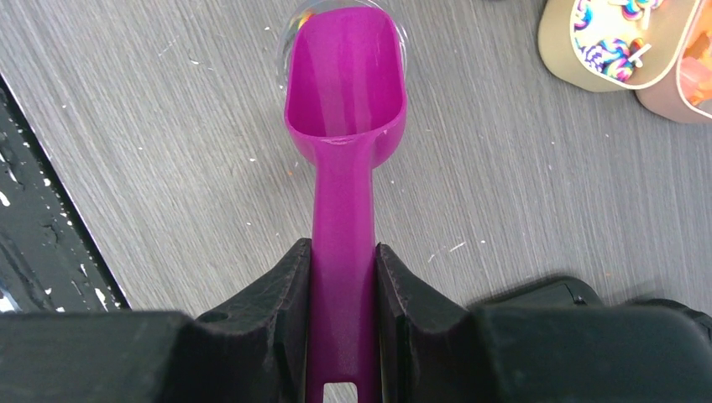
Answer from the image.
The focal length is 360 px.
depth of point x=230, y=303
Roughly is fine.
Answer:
About 8 cm.
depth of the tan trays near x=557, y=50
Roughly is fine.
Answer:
About 28 cm.
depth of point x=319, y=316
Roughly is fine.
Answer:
About 11 cm.
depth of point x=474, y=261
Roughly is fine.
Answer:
About 33 cm.
